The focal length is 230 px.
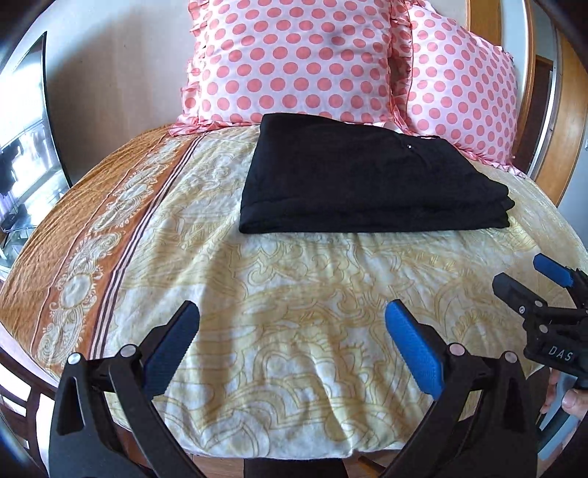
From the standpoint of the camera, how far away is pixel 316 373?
105 millimetres

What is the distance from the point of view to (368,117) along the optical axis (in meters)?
0.399

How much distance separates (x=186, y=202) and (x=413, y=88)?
0.547 m

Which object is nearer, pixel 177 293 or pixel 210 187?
pixel 177 293

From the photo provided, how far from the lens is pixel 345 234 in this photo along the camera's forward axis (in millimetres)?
181

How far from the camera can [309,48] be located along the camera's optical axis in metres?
0.323

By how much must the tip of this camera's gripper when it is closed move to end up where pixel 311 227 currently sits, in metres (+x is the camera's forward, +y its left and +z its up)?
(0.047, -0.015, 0.046)

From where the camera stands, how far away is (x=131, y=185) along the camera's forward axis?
0.250 m

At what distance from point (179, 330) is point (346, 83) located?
0.475 meters

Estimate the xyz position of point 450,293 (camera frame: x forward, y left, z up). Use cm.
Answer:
(13.2, -11.5, -3.8)

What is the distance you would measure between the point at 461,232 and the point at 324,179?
0.153 m

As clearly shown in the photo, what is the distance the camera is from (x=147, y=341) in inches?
2.71

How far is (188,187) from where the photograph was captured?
0.771ft

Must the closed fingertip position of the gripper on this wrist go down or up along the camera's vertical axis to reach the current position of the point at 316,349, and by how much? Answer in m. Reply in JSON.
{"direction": "down", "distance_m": 0.025}

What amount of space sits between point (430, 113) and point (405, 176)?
1.179ft

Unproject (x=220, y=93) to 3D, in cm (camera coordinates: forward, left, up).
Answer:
(37.0, 14.7, 29.8)

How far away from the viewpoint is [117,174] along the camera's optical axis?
0.920 ft

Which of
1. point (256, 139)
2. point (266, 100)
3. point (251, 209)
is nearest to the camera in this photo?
point (251, 209)

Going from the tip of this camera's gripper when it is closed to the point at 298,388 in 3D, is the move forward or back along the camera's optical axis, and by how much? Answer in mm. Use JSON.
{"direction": "back", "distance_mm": 32}

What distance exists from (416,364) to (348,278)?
82mm

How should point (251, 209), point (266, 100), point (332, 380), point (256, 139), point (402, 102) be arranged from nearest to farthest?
1. point (332, 380)
2. point (251, 209)
3. point (256, 139)
4. point (266, 100)
5. point (402, 102)

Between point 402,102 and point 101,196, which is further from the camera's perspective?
point 402,102

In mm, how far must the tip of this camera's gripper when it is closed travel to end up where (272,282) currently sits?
23

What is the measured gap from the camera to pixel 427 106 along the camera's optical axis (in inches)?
15.14

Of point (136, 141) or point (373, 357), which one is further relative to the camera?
point (136, 141)

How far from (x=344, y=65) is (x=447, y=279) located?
1.415ft

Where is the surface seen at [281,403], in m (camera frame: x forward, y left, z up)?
(0.093, 0.006, -0.082)
